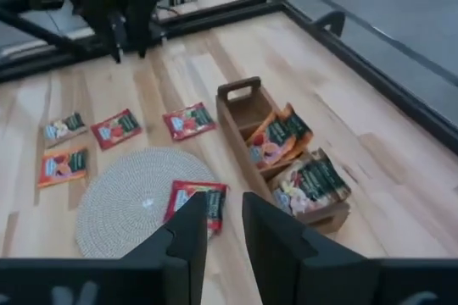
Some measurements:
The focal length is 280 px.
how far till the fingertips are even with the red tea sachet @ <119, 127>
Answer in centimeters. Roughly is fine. I'd say 37 centimeters.
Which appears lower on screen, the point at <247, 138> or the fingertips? The fingertips are lower in the photo.
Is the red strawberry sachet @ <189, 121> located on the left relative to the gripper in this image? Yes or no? Yes
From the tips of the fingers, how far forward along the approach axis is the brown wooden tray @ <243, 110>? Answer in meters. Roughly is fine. Approx. 0.36 meters.
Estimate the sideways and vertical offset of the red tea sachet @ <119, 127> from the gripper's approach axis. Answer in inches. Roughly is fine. To line the gripper up with the red tea sachet @ <119, 127> in its own frame, it should move 6 inches to the left and 3 inches down.
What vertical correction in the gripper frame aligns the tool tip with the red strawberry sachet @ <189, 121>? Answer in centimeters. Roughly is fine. For the arm to point straight at the red strawberry sachet @ <189, 121>, its up/down shift in the end effector's frame is 6 centimeters down.
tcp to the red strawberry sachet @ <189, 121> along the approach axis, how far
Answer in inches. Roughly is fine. 14 inches more.
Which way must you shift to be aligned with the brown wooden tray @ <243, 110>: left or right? Right, that's it.
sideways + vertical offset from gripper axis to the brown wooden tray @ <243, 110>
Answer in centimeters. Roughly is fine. Aligning the claw with the brown wooden tray @ <243, 110> in the gripper frame takes 6 centimeters to the right and 4 centimeters down.
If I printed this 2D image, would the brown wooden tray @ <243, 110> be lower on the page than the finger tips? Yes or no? No.
